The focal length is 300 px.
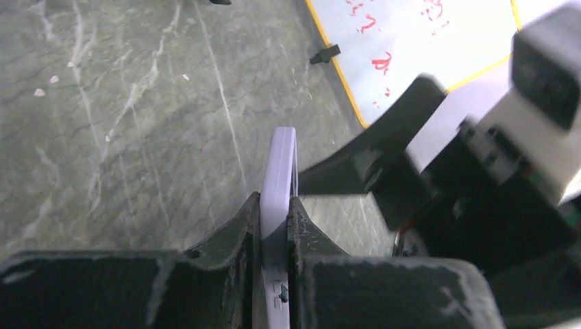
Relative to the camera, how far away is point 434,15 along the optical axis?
0.409 metres

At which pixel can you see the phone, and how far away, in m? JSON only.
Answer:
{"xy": [282, 156], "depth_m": 0.139}

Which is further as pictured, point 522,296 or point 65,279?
point 522,296

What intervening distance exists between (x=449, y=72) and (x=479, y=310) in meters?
0.475

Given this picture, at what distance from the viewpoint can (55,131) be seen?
0.144 metres

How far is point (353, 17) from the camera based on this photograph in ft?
1.296

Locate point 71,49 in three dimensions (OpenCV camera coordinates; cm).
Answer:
(-11.8, -6.4, 15.9)

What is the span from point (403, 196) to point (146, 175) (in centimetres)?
17.0

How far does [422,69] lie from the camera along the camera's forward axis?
0.423 metres

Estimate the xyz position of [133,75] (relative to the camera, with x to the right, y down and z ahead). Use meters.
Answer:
(-0.098, -0.057, 0.184)

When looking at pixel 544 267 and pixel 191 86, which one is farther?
pixel 191 86

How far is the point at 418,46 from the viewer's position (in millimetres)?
415

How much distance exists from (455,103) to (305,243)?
624 mm

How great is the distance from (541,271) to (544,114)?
73 millimetres

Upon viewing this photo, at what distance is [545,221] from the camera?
0.435 feet

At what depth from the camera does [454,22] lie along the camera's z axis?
1.359 feet

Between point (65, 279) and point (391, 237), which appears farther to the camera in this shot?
point (391, 237)

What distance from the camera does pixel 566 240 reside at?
4.92 inches
